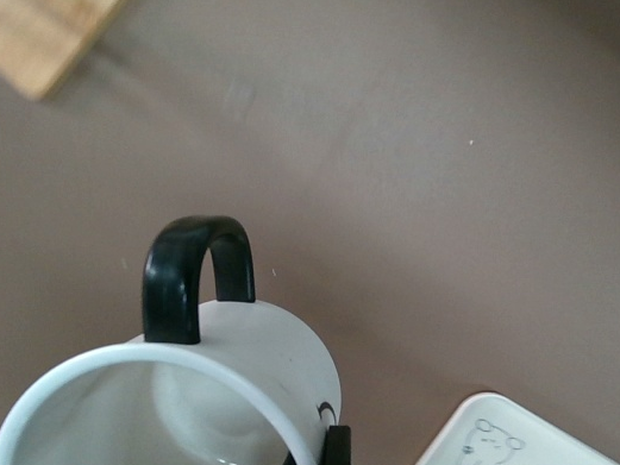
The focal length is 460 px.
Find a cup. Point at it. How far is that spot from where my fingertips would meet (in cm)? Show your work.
Where the fingertips would meet: pixel (323, 452), depth ≈ 16.4 cm
Cup: pixel (201, 403), depth ≈ 20.6 cm
Forward = object depth − fingertip depth = 20.6 − 16.4 = 4.2 cm
Right of the fingertips ≈ -5.7 cm
Down from the fingertips ≈ -0.6 cm
Distance = √(forward² + right² + down²) = √(4.2² + (-5.7)² + (-0.6)²) = 7.1 cm
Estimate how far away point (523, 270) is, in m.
0.454
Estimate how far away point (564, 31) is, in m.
0.408
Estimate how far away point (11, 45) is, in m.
0.396
